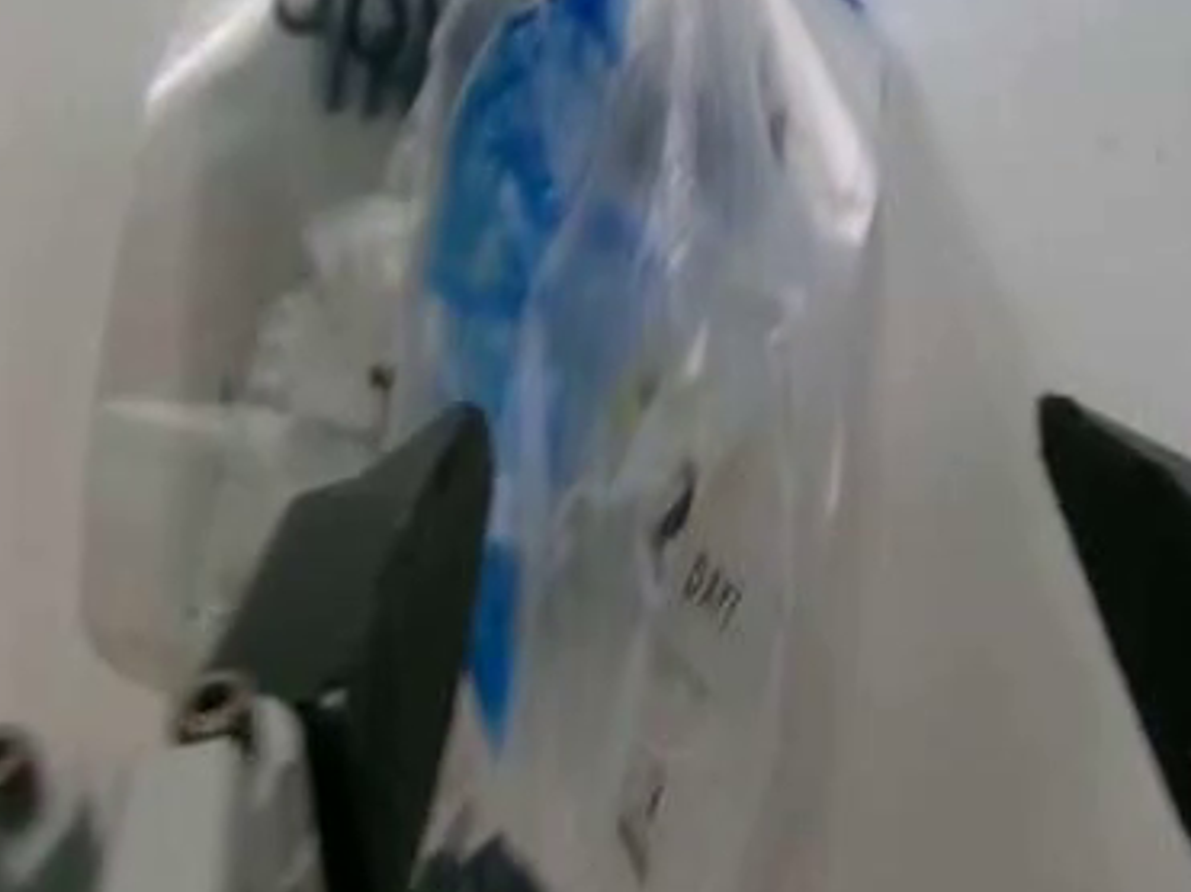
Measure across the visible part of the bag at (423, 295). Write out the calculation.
Real size ≈ 29.0 cm
Edge pixels: (127, 240), (850, 374)
Apparent size = √((850 - 127)² + (374 - 240)²) = 735 px
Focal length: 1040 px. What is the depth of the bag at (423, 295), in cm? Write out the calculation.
Depth = focal length × real size / apparent size = 1040 × 29.0 / 735 = 41.0 cm
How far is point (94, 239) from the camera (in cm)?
55.9
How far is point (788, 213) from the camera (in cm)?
37.2
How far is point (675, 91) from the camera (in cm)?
40.3
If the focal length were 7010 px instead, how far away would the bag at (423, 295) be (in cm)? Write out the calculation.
Depth = focal length × real size / apparent size = 7010 × 29.0 / 735 = 276.6 cm
